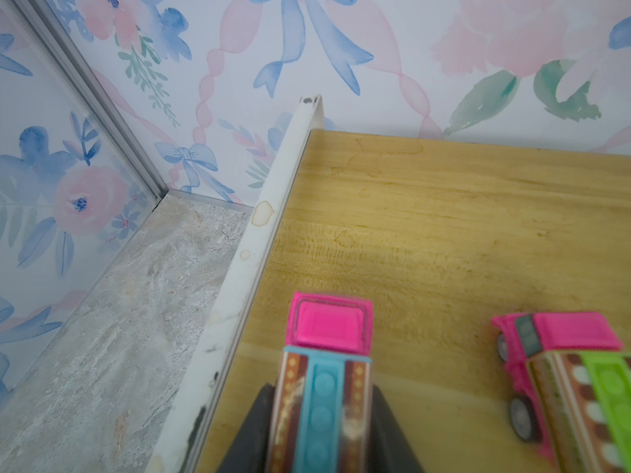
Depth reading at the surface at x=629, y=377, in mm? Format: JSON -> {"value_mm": 72}
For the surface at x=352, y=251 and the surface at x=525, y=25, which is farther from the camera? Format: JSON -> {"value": "surface at x=525, y=25"}
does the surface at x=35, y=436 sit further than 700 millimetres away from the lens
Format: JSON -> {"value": false}
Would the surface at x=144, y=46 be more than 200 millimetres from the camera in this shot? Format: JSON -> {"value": true}
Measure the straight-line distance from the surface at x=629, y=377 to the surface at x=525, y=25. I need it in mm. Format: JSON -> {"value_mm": 329}
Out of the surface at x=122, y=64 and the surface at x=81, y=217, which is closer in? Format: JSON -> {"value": "surface at x=122, y=64"}
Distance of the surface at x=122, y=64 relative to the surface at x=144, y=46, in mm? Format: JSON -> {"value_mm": 68}
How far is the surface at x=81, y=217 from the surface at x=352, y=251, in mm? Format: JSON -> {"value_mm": 626}
